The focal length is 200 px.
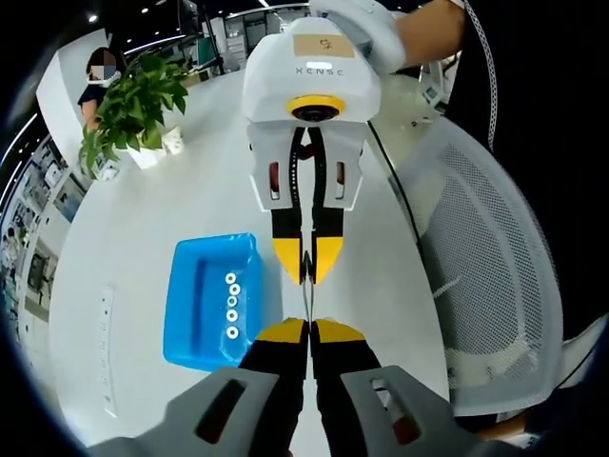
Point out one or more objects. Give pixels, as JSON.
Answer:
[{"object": "mesh chair", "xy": [476, 286]}]

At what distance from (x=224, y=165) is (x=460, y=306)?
1.695 ft

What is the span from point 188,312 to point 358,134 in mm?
288

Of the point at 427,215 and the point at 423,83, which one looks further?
the point at 423,83

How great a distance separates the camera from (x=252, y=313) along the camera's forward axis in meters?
0.204

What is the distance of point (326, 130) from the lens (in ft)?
0.415

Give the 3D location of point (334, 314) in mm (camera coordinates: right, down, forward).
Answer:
(31, 106, 232)

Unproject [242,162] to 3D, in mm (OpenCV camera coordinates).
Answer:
(-146, -146, 407)

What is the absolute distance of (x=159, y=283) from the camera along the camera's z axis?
10.23 inches

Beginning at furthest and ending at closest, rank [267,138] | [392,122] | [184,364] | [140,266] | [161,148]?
[392,122] → [161,148] → [140,266] → [184,364] → [267,138]

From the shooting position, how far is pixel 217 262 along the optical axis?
277mm

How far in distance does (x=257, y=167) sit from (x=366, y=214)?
221mm

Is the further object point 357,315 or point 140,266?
point 140,266

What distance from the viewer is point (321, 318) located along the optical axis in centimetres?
23.1

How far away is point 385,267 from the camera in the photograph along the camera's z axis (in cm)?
26.3

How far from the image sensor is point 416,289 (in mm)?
240

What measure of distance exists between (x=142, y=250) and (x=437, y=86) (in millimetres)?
2340

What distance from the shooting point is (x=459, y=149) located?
8.94 inches
